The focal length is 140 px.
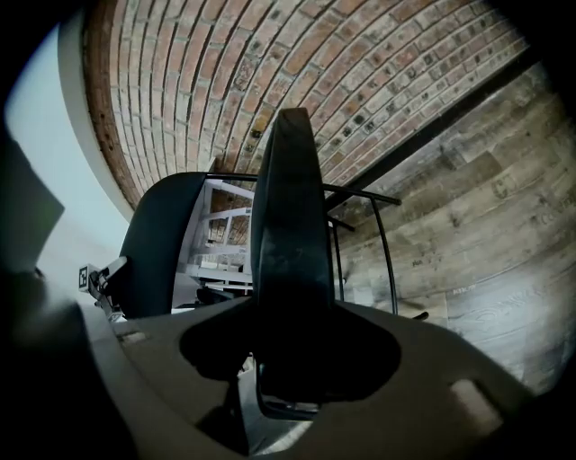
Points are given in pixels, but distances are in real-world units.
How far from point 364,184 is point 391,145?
24.2 cm

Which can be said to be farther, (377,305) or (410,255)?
(377,305)

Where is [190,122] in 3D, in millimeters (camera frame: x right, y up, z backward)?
(-374, 404, -361)

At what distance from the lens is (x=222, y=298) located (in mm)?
1174

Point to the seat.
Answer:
[283, 225]

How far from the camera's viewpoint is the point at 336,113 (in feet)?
1.236

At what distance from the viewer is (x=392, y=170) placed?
54.3cm

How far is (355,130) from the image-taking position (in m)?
0.428

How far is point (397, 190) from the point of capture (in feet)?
1.700

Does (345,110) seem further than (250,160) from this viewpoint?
No

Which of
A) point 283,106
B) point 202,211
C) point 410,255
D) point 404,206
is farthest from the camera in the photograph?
point 202,211

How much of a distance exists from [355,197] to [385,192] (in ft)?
0.606

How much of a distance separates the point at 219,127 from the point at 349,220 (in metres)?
0.762

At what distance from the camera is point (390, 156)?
49.3 centimetres

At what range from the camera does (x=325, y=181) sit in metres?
0.679

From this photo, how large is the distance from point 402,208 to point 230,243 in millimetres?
1506

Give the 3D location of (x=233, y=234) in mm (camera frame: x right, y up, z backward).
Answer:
(-531, -36, -1220)

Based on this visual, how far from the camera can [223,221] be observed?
3.310ft
